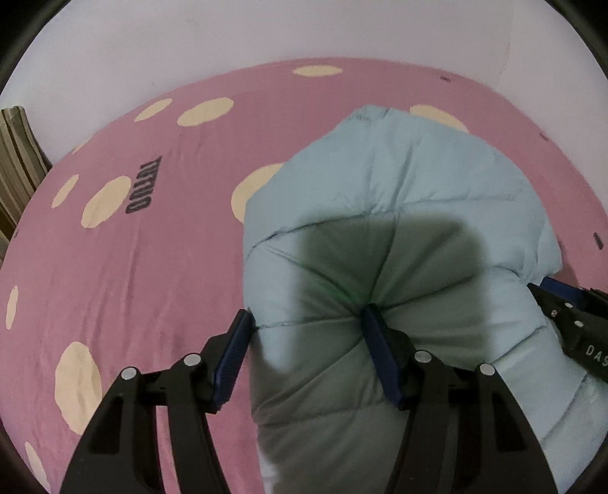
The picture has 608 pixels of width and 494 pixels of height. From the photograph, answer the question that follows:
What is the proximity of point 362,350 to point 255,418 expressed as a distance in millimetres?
64

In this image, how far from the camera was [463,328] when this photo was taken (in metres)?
0.10

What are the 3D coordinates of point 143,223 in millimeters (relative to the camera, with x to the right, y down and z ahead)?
(-181, -37, 210)

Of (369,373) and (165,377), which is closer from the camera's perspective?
(165,377)

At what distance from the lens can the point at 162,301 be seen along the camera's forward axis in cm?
16.4

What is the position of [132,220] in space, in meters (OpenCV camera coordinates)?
(-0.204, -0.043, 0.214)

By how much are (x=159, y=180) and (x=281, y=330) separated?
0.859ft

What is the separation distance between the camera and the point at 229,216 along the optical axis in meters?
0.20

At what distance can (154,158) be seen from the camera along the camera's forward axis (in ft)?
0.90

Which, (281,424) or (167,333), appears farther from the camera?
(167,333)

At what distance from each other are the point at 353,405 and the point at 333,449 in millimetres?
23

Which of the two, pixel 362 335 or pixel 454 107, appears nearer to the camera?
pixel 362 335

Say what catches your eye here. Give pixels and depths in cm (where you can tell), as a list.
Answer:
- pale wall [265, 34]
- pink sheet [151, 266]: 18.2 cm

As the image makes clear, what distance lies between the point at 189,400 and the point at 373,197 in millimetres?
120

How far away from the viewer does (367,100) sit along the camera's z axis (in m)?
0.31

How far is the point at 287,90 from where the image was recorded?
344 mm

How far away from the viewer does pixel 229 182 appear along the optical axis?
22.7cm

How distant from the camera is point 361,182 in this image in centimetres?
11.7
